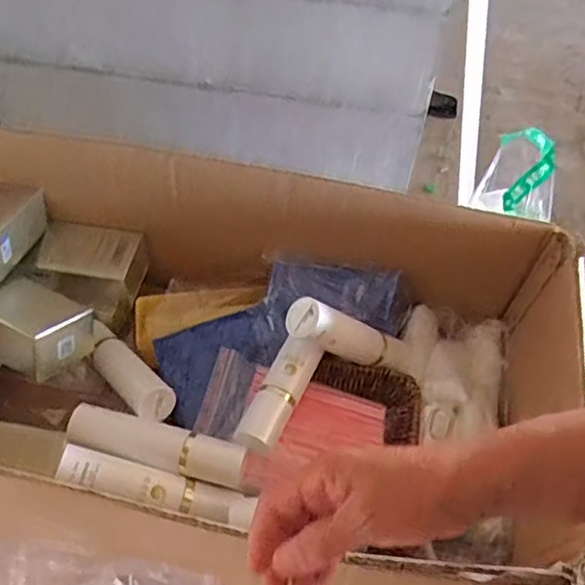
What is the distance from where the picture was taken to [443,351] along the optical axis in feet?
2.28

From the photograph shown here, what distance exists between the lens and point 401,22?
0.69 metres

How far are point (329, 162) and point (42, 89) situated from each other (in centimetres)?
40.4

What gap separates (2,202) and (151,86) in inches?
9.69

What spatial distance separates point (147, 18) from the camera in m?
0.76

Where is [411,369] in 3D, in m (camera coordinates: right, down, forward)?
(0.129, 0.084, 0.688)

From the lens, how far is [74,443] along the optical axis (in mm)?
590

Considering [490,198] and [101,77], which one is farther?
[490,198]

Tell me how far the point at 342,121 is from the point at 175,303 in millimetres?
320

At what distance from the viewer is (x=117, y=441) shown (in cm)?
59.4

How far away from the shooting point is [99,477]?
1.797 feet

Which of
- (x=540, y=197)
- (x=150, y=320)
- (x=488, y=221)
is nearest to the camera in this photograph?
(x=488, y=221)

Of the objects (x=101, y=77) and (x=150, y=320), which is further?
(x=101, y=77)

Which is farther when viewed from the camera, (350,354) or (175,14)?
(175,14)

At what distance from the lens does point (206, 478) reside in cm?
58.9

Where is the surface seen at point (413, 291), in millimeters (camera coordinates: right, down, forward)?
(141, -1, 739)

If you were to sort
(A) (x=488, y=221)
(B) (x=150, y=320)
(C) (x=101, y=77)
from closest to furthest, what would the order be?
(A) (x=488, y=221) < (B) (x=150, y=320) < (C) (x=101, y=77)

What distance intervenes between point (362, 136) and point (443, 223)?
243 millimetres

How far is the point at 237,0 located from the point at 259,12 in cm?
2.8

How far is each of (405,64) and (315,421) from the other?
422 mm

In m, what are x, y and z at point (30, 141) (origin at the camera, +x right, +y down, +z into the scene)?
(-0.283, -0.162, 0.681)

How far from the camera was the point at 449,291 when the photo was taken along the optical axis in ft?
2.38

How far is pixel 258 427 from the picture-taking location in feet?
1.91
